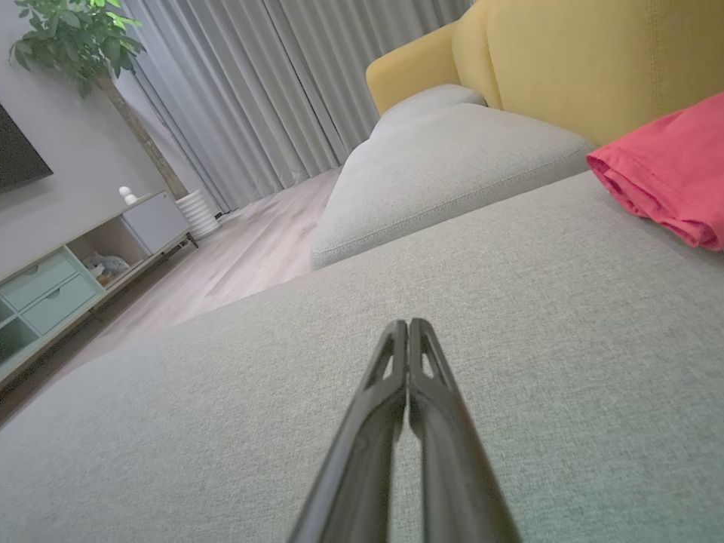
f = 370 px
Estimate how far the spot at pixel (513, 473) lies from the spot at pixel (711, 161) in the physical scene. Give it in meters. 0.23 meters
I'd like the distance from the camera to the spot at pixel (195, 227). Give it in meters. 3.27 meters
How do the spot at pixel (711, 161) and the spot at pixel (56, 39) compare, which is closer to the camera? the spot at pixel (711, 161)
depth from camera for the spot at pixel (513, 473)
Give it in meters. 0.15 meters
